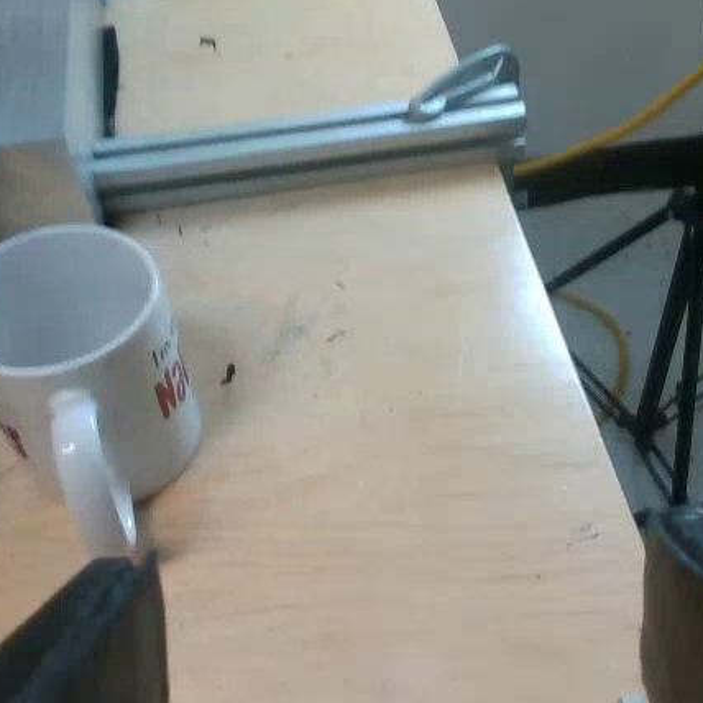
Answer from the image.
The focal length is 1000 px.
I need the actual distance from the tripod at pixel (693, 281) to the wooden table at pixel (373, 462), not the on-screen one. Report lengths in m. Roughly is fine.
0.74 m

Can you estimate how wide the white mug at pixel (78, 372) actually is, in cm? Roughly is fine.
8 cm

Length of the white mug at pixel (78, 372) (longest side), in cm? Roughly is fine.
12 cm

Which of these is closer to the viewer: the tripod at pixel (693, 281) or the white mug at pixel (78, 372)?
the white mug

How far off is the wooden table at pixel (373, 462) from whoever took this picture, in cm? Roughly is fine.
44 cm

